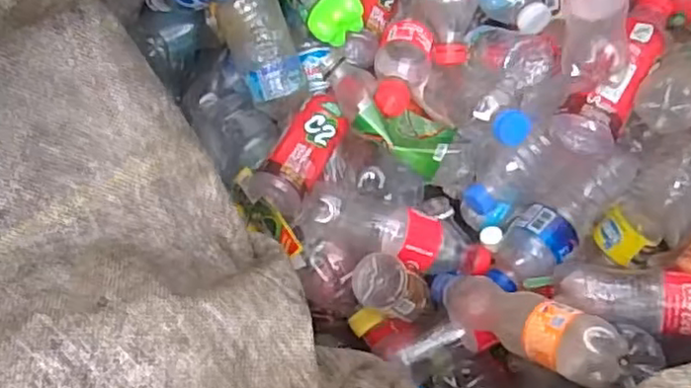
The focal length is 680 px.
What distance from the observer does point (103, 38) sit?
0.450 m

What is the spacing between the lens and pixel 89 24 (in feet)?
1.458

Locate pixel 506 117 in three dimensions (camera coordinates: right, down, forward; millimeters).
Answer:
(145, -69, 621)

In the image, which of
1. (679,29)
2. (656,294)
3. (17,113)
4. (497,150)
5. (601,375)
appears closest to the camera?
(17,113)

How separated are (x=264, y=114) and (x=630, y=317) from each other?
390 mm

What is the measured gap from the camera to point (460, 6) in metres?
0.666

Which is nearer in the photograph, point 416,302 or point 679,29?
point 416,302

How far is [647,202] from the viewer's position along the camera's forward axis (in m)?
0.671

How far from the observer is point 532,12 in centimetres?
66.0

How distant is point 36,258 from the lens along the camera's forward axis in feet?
1.384

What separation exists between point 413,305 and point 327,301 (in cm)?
12.6

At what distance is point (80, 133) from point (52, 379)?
0.164m

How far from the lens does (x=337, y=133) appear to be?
659 mm

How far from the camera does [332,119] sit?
65.3 centimetres

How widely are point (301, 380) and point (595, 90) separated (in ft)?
1.200

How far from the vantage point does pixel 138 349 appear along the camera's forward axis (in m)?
0.398

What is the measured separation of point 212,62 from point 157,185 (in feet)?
1.131

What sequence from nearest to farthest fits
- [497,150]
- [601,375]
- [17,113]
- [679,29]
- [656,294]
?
[17,113], [601,375], [656,294], [497,150], [679,29]

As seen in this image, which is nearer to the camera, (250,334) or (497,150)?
(250,334)

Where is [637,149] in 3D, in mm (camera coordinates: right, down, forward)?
(273, -42, 652)

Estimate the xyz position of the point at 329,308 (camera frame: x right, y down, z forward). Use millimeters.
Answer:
(-17, 120, 721)

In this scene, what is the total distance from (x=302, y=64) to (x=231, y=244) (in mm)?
261
